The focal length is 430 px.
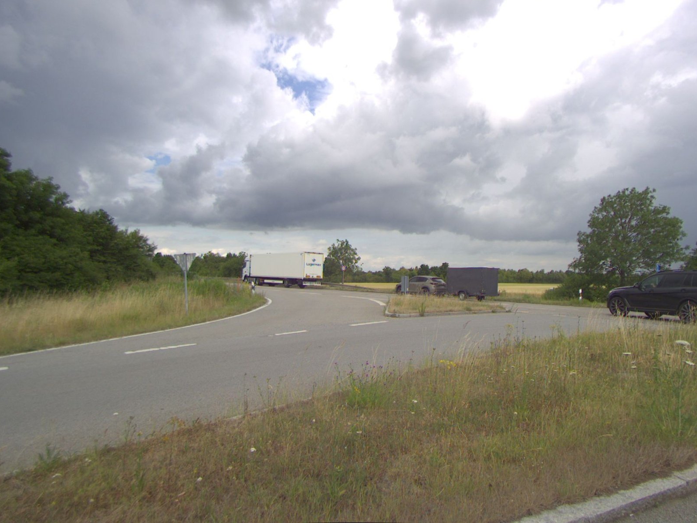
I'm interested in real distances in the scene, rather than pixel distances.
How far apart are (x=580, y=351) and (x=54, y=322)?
13301 mm

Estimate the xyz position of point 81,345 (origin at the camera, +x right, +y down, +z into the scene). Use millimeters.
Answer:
(-5464, 1663, 8895)

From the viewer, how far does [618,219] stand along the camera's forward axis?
117 ft

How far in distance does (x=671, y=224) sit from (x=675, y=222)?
902 millimetres

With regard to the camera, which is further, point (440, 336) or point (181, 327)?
point (181, 327)

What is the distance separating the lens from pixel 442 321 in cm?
1259

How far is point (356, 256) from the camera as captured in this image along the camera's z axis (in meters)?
58.6

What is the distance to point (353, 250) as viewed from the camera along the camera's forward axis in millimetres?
59098

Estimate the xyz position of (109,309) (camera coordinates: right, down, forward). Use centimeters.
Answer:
(-823, 159, 1496)

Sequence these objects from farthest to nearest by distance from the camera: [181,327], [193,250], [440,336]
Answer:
[193,250] → [181,327] → [440,336]

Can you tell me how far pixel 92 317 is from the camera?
535 inches

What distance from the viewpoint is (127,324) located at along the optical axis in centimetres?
1333

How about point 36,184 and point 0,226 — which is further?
point 36,184

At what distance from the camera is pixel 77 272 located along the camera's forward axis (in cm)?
2513

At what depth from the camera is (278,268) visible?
168 ft

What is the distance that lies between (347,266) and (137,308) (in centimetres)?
4551

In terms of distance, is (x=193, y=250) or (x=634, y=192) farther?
(x=634, y=192)

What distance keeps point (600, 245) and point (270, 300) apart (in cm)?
2467

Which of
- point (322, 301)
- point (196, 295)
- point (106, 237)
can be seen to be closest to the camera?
point (196, 295)

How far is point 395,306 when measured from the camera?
50.2 feet

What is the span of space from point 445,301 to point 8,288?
68.1 ft

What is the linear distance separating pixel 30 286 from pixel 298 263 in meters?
27.7

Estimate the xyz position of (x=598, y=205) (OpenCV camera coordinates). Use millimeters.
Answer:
(19565, -4237, 33218)
